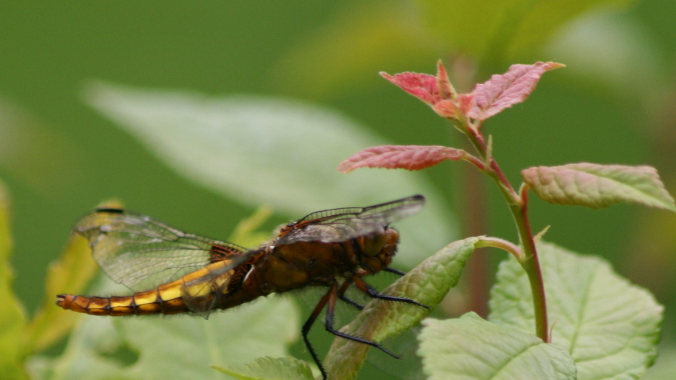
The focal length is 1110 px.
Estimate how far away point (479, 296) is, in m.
0.163
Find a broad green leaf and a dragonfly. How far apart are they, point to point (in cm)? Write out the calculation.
Broad green leaf: at (271, 155), depth ≈ 17.6 cm
Dragonfly: at (242, 271), depth ≈ 13.0 cm
Gap across the image ≈ 1.7 cm
Depth gap = 17.6 - 13.0 = 4.6 cm
Straight-line distance = √(gap across the image² + depth gap²) = √(1.7² + 4.6²) = 4.9 cm
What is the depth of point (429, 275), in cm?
10.4
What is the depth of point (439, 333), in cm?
9.5
